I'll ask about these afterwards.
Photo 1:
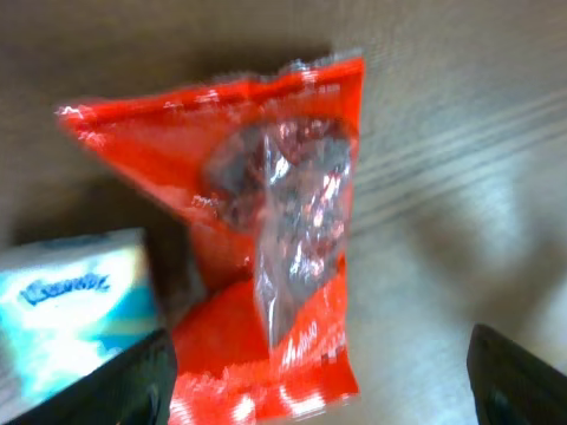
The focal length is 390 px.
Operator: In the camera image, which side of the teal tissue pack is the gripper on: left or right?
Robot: right
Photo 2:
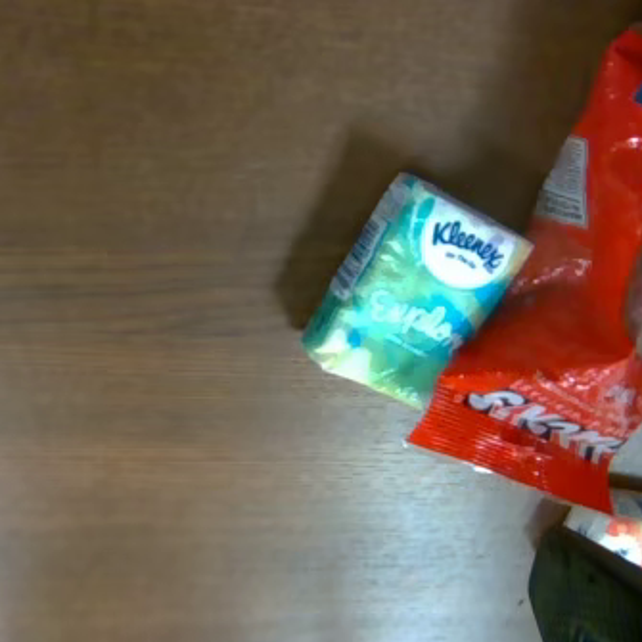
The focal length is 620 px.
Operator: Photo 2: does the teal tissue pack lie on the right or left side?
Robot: right
